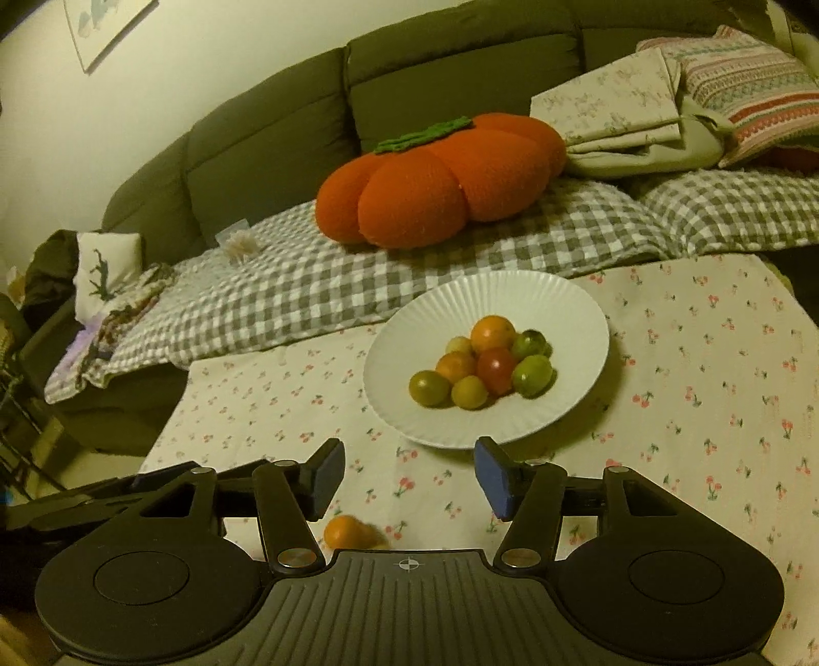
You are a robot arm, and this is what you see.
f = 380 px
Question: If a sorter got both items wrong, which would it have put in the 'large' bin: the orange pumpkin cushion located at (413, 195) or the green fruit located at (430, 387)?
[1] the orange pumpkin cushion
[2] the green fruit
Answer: 2

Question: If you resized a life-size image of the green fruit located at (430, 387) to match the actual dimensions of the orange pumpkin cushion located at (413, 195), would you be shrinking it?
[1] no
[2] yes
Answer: 1

